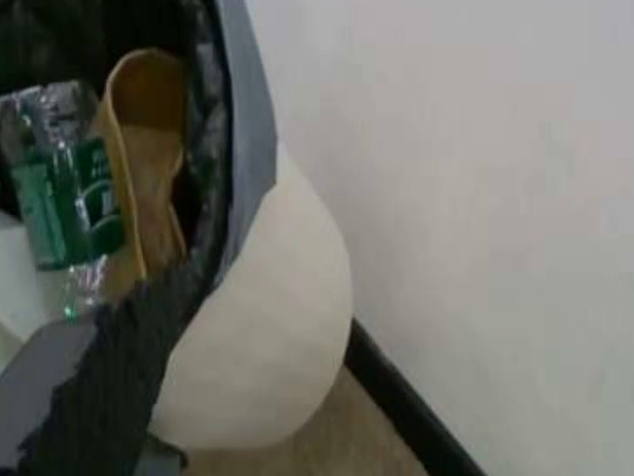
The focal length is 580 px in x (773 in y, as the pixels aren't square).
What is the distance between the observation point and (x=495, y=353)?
0.520 meters

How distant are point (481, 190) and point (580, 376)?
144 millimetres

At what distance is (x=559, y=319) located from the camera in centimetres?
45.6

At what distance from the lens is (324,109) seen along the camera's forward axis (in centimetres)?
65.1

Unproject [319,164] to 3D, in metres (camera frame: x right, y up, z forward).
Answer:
(0.005, 0.063, 0.679)

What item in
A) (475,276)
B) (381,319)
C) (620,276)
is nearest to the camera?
(620,276)

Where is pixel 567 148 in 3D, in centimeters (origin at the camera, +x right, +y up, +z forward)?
(18.9, 5.1, 42.1)

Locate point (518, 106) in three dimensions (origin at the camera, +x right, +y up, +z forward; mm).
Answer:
(160, 78, 449)

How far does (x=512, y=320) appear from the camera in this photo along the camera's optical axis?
49.4 cm

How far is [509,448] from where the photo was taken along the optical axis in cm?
52.8

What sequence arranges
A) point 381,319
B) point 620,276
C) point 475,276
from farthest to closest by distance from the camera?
point 381,319 → point 475,276 → point 620,276

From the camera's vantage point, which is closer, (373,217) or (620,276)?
(620,276)

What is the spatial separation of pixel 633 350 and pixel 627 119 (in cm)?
12.9

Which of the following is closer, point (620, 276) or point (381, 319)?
point (620, 276)

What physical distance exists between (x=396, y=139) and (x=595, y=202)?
21.0 centimetres

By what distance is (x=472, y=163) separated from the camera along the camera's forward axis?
498 mm

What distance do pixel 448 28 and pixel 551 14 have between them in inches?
3.90

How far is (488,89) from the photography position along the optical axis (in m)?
0.469

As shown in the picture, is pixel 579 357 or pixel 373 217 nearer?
pixel 579 357

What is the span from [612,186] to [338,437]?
0.382m

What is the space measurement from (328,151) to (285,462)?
0.264 meters

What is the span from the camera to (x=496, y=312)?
0.507 meters

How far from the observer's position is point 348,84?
1.997 ft
